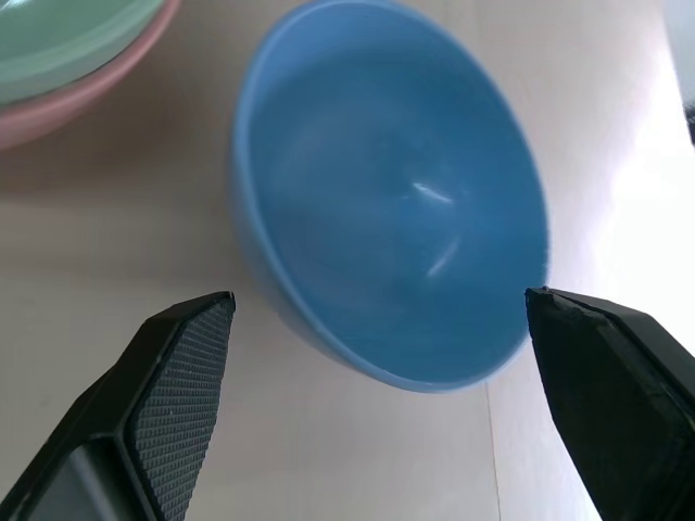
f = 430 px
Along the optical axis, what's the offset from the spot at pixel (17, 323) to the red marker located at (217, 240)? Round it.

Not in the image

Quick sanity check: the blue bowl located at (391, 195) more than 10 cm out from the camera? (Y/N)

Y

